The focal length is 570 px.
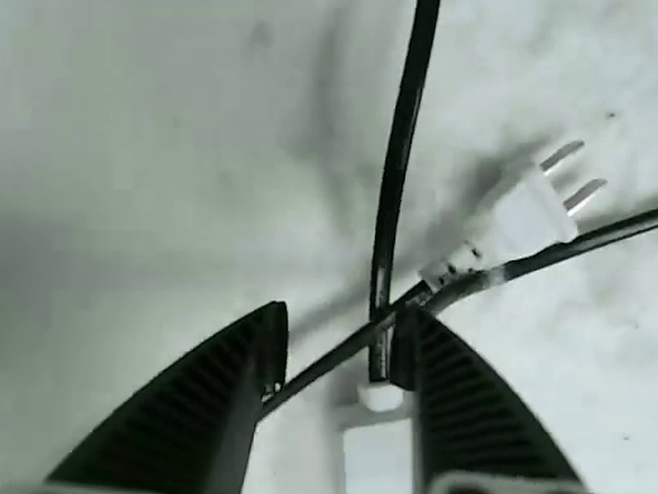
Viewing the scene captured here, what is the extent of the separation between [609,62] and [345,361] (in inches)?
4.15

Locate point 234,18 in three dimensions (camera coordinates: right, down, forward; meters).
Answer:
(-0.023, -0.055, 0.137)

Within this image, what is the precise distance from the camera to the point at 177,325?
0.483 feet

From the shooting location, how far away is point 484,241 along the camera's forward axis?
0.482 feet

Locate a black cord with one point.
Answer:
[407,138]

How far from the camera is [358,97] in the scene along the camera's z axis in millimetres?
144

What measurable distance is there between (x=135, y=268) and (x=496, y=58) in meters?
0.106

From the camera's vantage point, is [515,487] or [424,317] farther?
[424,317]

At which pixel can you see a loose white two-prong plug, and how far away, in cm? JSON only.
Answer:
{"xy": [529, 212], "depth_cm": 14.6}

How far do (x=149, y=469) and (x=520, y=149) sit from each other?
11.8cm

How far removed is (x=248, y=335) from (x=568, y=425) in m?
0.103

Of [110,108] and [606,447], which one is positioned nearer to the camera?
[110,108]

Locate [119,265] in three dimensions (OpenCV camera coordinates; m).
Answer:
(-0.053, 0.005, 0.143)

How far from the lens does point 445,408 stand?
9.9cm

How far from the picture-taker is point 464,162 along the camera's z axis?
0.150 metres

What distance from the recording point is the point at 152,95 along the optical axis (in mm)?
138

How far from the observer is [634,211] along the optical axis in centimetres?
15.8

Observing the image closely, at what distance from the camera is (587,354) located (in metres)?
0.164

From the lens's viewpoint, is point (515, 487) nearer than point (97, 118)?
Yes
